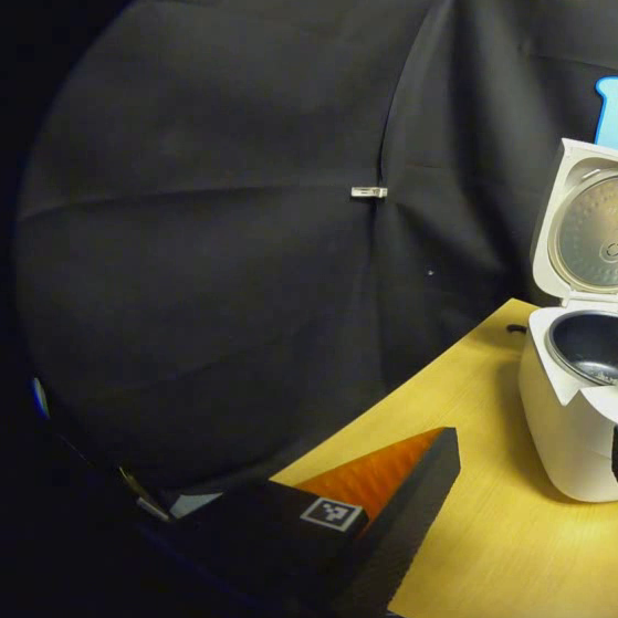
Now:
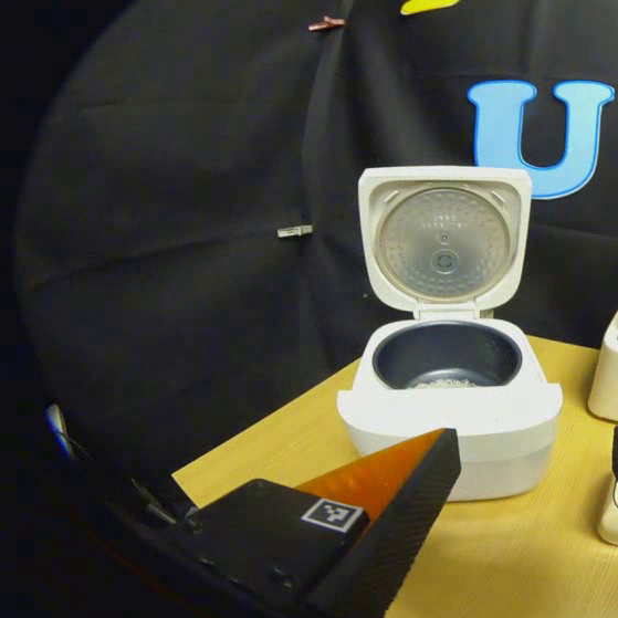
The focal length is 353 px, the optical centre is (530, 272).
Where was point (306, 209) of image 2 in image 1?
[383, 170]
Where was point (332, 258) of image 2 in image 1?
[403, 228]
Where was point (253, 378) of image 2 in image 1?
[292, 355]
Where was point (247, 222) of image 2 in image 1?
[315, 174]
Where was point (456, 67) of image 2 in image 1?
[583, 56]
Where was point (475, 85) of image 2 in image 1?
[605, 78]
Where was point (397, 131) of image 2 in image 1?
[510, 105]
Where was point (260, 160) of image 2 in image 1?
[347, 108]
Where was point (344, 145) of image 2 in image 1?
[441, 109]
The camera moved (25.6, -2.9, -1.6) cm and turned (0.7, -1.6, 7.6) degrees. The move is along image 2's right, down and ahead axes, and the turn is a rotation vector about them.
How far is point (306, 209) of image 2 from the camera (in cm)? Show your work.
Match in image 1: (383, 170)
Lens distortion: too large to triangulate
Depth ≈ 86.6 cm
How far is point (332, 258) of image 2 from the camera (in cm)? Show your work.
Match in image 1: (403, 228)
Lens distortion: too large to triangulate
Depth ≈ 92.1 cm
